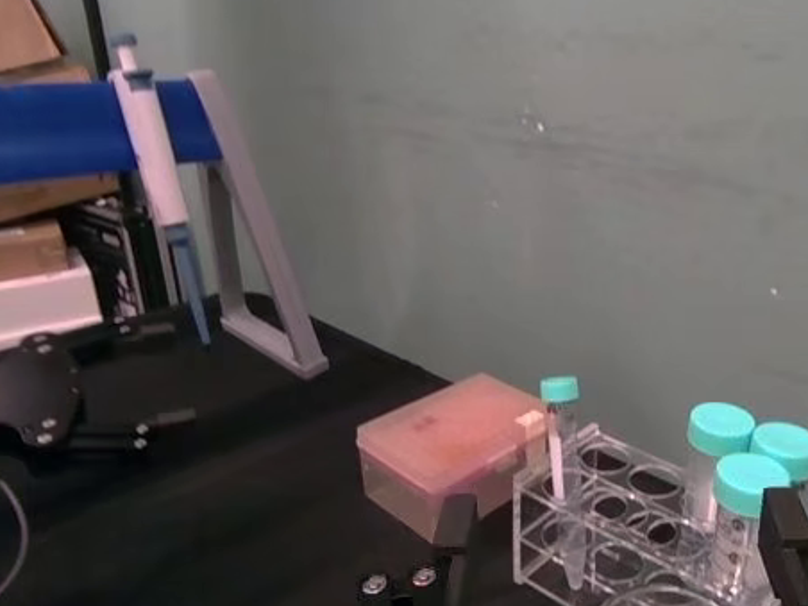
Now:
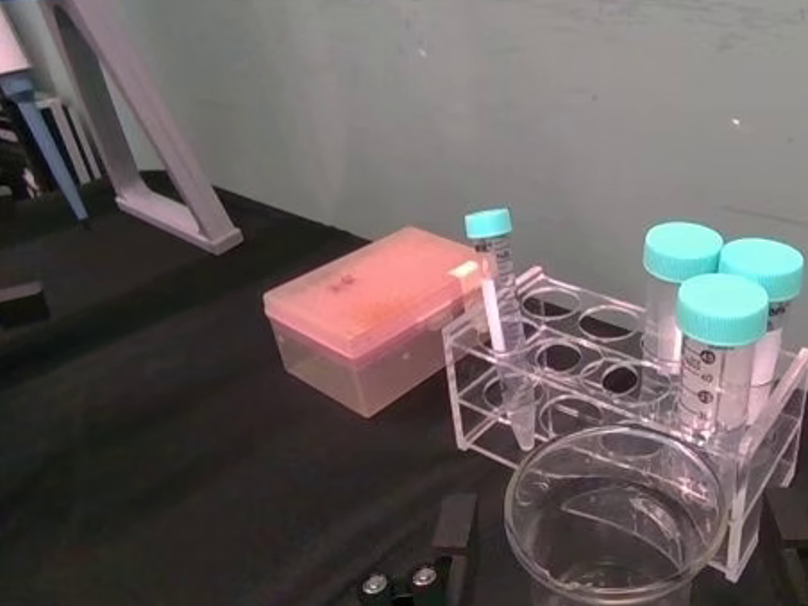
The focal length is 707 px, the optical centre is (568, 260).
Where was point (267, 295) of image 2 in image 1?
[360, 428]
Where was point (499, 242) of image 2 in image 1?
[567, 406]
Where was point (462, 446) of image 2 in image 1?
[518, 579]
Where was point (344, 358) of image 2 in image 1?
[424, 492]
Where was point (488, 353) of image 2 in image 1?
[550, 499]
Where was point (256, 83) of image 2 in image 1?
[341, 215]
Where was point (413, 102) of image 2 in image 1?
[482, 246]
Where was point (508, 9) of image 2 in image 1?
[575, 176]
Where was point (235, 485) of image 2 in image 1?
[320, 598]
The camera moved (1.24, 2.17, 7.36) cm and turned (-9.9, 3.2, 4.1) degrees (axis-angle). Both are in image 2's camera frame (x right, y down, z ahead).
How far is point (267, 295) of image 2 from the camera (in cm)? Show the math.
Match in image 1: (360, 428)
Lens distortion: small
With the camera's turn undone = (360, 428) rotated by (9.9, -3.2, -4.1) degrees = (331, 320)
Parallax in x = 331 - 267 = 64 px
Pixels from centre = 331 - 568 = -237 px
Depth = (focal length × move right - pixels from centre × move ahead) / parallax = (707 × 1.24 - (-237) × 7.36) / 64 = (876.68 - (-1744.32)) / 64 = 2621 / 64 = 41.0 cm
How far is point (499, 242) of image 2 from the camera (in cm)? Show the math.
Match in image 1: (567, 406)
Lens distortion: small
With the camera's turn undone = (567, 406) rotated by (9.9, -3.2, -4.1) degrees = (534, 283)
Parallax in y = 283 - 242 = 41 px
Pixels from centre = 283 - 260 = 23 px
Depth = (focal length × move down - pixels from centre × move ahead) / parallax = (707 × 2.17 - 23 × 7.36) / 41 = (1534.19 - 169.28) / 41 = 1364.91 / 41 = 33.3 cm
